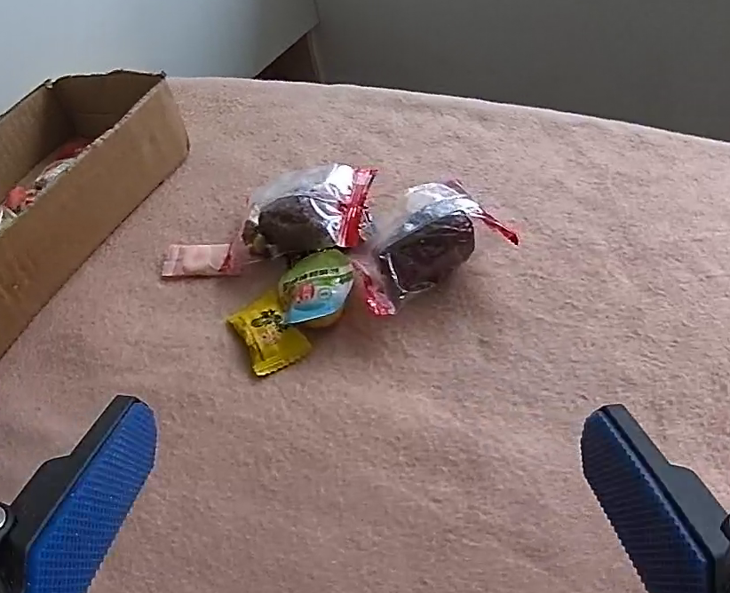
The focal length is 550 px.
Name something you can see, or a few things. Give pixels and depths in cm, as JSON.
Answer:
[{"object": "green-lidded cup", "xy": [318, 287], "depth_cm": 24.5}, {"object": "pink sachet", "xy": [197, 260], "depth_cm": 29.1}, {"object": "cardboard box", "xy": [67, 224], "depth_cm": 28.7}, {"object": "pink cloth", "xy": [628, 313], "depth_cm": 22.9}, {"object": "yellow packet", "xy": [267, 344], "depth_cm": 24.1}]

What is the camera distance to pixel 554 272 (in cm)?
25.2

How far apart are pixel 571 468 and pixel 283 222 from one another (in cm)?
17.3

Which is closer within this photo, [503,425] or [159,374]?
[503,425]

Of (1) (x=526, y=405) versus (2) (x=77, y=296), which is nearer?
(1) (x=526, y=405)

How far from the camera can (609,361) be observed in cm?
21.6

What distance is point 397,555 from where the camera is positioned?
0.586 feet

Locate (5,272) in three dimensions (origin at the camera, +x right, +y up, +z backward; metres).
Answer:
(-0.197, 0.010, -0.254)

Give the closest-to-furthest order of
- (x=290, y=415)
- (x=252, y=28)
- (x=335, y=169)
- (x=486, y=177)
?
(x=290, y=415), (x=335, y=169), (x=486, y=177), (x=252, y=28)

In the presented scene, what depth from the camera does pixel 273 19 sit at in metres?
0.72

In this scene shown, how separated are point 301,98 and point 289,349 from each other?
9.00 inches

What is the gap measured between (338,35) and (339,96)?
0.52 m

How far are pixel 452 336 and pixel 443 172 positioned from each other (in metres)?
0.12

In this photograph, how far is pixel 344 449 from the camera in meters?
0.21

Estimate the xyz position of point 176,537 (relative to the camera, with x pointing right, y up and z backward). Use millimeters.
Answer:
(-73, -96, -192)

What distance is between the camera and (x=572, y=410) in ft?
0.67

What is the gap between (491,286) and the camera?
9.96 inches

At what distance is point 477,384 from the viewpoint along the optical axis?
221 millimetres
